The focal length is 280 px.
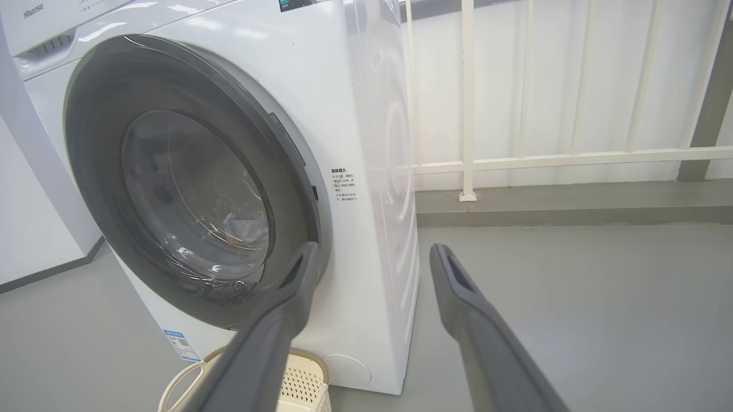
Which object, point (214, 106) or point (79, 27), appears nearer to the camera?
point (214, 106)

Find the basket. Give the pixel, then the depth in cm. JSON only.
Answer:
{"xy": [298, 385], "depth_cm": 55.2}

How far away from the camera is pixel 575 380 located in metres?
0.533

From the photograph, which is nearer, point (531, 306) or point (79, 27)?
point (79, 27)

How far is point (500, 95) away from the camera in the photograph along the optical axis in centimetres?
103.9

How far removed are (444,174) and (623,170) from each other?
0.716 m

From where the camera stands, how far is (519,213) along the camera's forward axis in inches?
42.49

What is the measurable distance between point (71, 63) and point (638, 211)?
156.1cm

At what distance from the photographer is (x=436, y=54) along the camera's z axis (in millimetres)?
1027

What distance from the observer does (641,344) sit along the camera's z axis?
0.573 m

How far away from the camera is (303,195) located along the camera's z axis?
345 millimetres

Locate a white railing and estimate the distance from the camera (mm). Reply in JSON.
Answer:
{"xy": [573, 158], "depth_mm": 1014}

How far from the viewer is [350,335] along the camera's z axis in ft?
1.621

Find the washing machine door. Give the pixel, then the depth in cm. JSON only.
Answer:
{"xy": [97, 114], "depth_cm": 40.1}

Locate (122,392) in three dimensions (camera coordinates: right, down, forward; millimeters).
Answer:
(-604, 461, 661)

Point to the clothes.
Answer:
[249, 228]

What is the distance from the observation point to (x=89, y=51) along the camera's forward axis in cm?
35.9

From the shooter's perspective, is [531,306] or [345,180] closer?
[345,180]

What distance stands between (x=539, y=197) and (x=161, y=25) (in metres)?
1.268

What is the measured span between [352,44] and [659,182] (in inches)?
56.28

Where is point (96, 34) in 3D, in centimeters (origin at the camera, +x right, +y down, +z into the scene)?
(-38.9, -25.3, 37.7)
